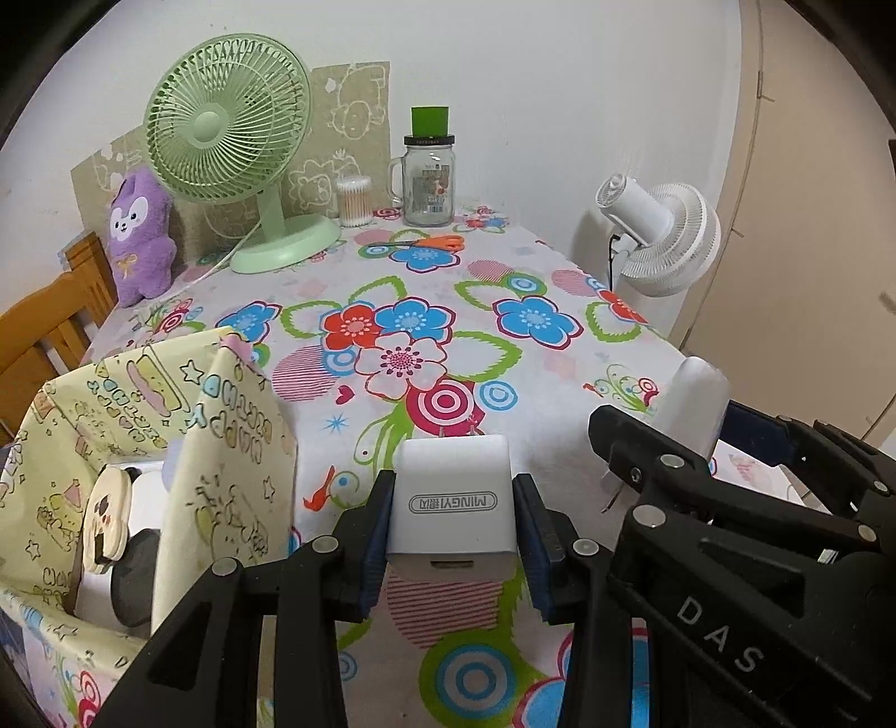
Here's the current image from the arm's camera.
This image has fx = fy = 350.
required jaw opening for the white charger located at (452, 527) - 37 mm.
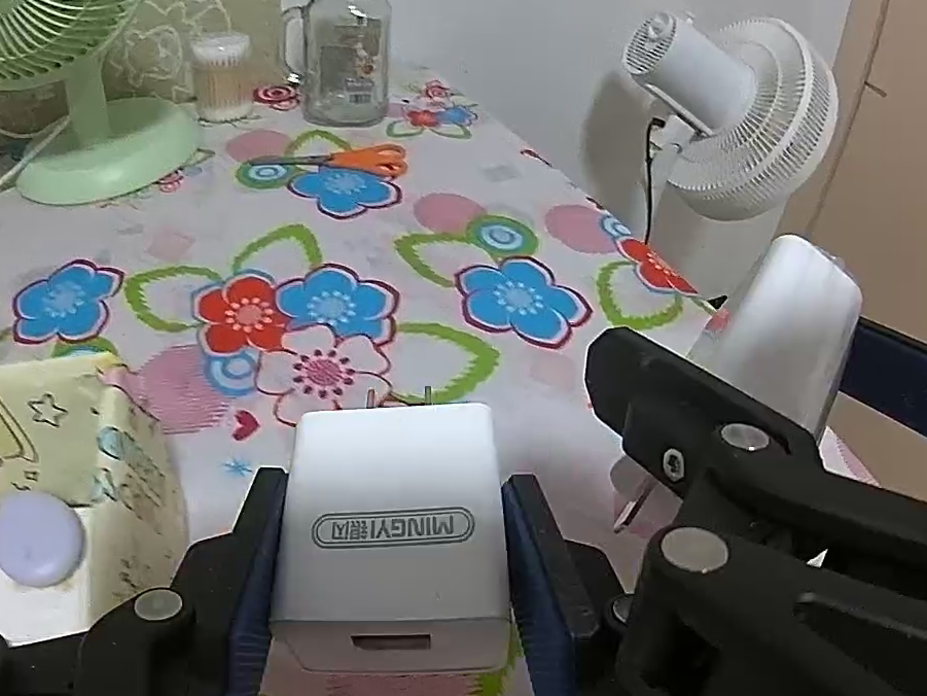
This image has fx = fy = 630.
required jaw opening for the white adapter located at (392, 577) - 37 mm.
